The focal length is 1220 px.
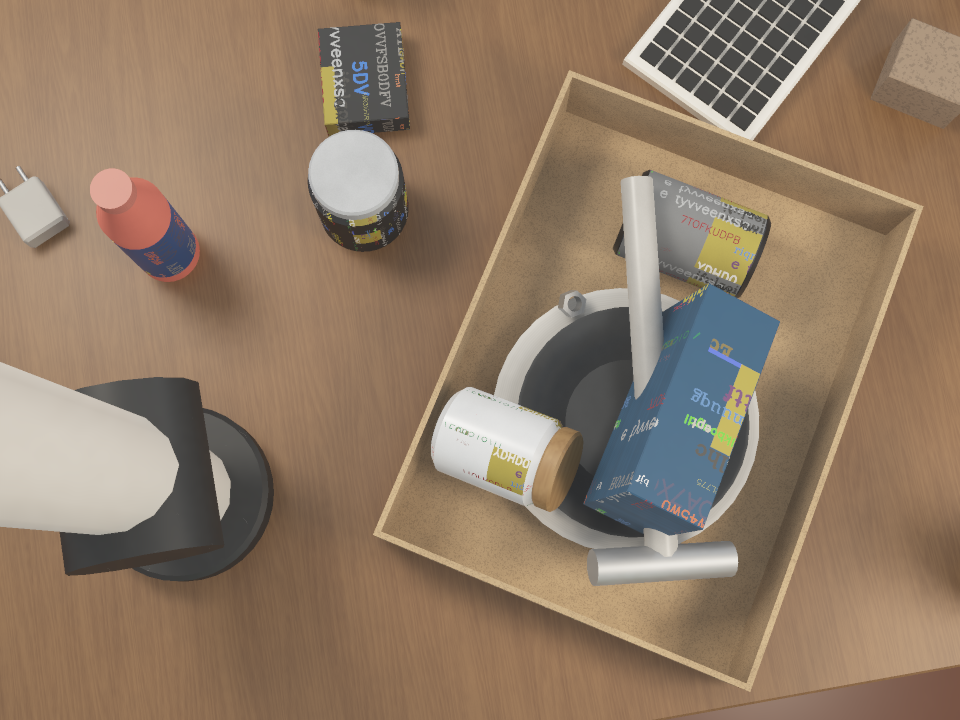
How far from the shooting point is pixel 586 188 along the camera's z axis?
1034mm

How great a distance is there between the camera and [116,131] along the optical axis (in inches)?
41.16

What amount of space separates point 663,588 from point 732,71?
0.441 m

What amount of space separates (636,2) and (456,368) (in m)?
0.366

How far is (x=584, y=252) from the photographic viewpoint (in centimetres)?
102.4

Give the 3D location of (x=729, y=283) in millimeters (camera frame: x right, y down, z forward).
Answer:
(197, -61, 962)

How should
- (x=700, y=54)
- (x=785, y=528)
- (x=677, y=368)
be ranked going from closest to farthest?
(x=677, y=368), (x=785, y=528), (x=700, y=54)

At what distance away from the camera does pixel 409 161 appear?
1.041 metres

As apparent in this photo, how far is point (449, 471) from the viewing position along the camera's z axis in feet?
3.040

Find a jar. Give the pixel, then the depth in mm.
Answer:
[506, 449], 896 mm

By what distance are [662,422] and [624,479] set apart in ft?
0.158

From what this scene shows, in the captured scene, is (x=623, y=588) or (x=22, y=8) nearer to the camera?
(x=623, y=588)

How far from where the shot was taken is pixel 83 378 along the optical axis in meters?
1.006

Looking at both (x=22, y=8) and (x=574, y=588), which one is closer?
(x=574, y=588)

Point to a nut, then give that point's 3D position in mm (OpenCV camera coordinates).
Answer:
[579,303], at (81, -46, 989)

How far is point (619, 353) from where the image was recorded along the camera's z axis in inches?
39.28

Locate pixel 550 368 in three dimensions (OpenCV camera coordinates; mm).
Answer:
(57, 7, 985)

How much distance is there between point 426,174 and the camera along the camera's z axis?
3.410ft

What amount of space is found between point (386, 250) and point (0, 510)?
0.498 meters
